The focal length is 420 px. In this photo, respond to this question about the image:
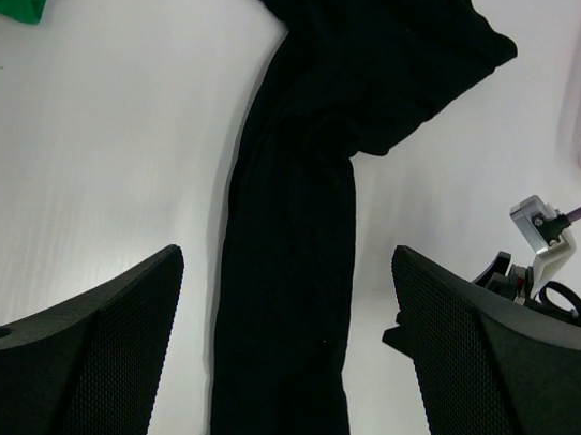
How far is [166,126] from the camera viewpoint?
1.135 feet

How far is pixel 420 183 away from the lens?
1.564ft

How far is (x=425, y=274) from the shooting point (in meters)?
0.118

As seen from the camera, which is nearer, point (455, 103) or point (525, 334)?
point (525, 334)

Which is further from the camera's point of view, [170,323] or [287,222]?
[287,222]

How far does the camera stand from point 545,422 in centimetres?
6.5

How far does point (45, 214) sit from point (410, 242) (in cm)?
35.7

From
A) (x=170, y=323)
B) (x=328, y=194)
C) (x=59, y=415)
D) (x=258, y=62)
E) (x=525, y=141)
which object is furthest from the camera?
(x=525, y=141)

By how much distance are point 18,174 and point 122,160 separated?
71mm

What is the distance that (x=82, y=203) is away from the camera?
0.321 metres

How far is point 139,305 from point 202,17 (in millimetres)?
314

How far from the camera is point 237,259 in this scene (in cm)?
36.7

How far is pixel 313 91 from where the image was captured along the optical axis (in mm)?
385

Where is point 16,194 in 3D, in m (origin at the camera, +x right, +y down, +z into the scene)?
(-0.197, -0.017, 0.301)

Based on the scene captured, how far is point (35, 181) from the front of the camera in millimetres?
306

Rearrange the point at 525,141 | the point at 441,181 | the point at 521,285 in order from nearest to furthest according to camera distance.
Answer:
the point at 521,285 < the point at 441,181 < the point at 525,141

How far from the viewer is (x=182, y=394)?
0.367m

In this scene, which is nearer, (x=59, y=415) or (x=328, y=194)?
(x=59, y=415)

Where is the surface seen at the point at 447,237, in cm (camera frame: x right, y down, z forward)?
(18.8, 2.4, 50.1)

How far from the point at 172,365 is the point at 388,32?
0.378 metres

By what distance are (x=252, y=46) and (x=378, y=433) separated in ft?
1.402

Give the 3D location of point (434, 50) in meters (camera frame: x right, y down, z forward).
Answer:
(0.156, -0.181, 0.446)

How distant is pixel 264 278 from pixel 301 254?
0.140ft
